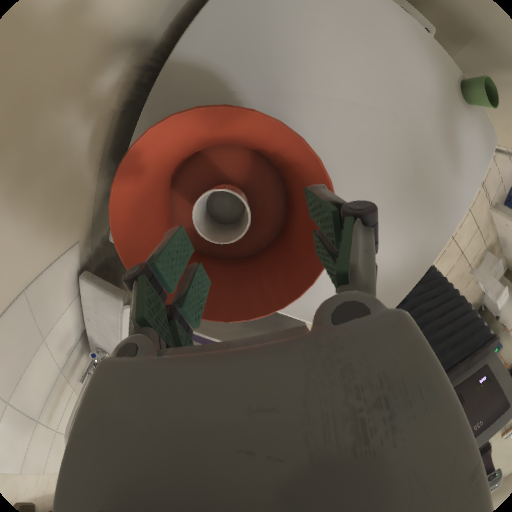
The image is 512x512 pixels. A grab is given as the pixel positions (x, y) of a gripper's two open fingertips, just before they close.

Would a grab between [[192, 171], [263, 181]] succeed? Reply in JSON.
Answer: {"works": false, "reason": "slips"}

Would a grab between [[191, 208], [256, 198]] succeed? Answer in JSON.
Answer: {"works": true}

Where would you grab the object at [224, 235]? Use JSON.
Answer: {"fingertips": [[196, 192], [255, 217]]}

